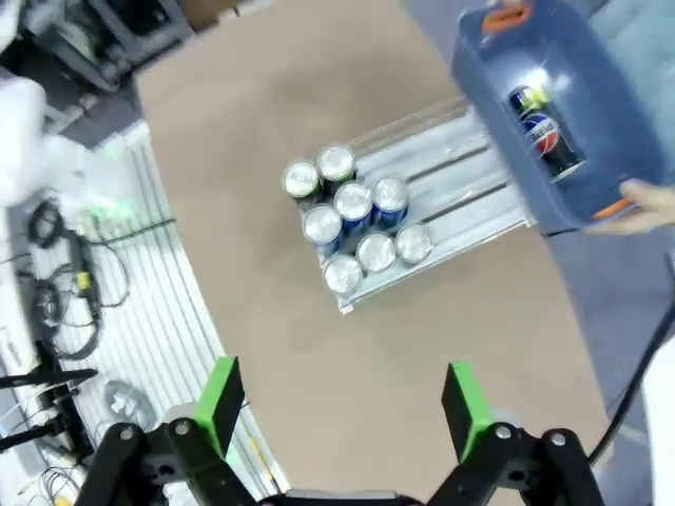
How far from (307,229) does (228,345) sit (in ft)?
0.916

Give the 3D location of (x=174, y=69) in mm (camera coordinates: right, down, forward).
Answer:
(-355, -424, 711)

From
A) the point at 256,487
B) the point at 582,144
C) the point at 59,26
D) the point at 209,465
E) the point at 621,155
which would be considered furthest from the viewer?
the point at 59,26

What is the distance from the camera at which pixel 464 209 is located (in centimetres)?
62.4

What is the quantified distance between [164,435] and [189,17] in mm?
2114

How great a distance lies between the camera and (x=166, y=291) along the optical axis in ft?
2.616

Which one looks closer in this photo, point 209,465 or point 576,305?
point 209,465

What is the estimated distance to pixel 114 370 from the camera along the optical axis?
2.599 feet

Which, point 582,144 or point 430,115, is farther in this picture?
point 430,115

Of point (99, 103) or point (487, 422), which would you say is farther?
point (99, 103)

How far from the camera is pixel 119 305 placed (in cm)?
80.5

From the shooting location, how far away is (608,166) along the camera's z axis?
1.332ft

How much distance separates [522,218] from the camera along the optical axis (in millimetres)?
614

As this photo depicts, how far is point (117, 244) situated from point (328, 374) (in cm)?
60.2

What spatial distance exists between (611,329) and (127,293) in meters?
1.921

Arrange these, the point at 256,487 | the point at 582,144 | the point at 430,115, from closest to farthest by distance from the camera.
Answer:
the point at 582,144 → the point at 430,115 → the point at 256,487

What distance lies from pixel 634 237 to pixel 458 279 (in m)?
1.532

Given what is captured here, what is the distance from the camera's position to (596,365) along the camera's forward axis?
56.44 inches

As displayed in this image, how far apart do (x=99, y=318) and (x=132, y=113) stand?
4.493 feet

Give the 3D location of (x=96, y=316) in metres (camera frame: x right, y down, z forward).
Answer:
(-0.586, 0.135, 0.797)

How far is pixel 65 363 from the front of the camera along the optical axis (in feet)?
2.581

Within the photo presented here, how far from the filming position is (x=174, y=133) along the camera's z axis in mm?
693

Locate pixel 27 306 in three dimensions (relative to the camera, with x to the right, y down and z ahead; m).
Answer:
(-0.857, 0.124, 0.806)
